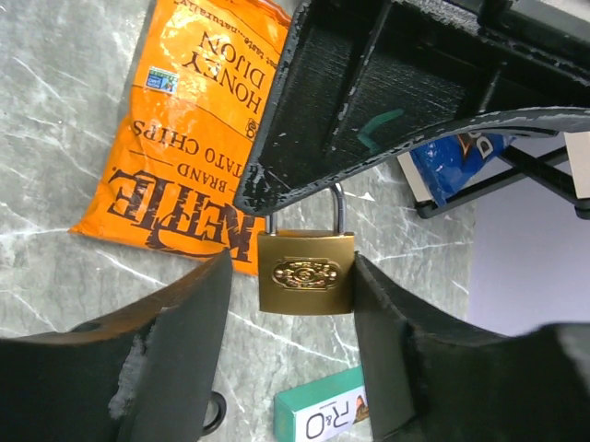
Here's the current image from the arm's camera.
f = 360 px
* **sideways offset of the brass padlock near (306, 273) from fingertips:** 7mm to the right
